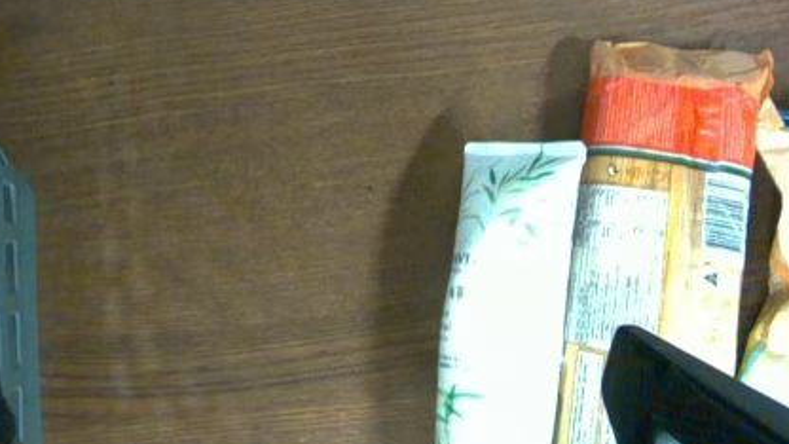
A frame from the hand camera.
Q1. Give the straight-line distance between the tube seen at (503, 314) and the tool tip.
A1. The tube seen at (503, 314) lies roughly 22.8 cm from the fingertips.

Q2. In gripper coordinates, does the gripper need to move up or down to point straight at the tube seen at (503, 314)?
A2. To aim directly at the tube seen at (503, 314), the end effector must shift, in its own frame, down.

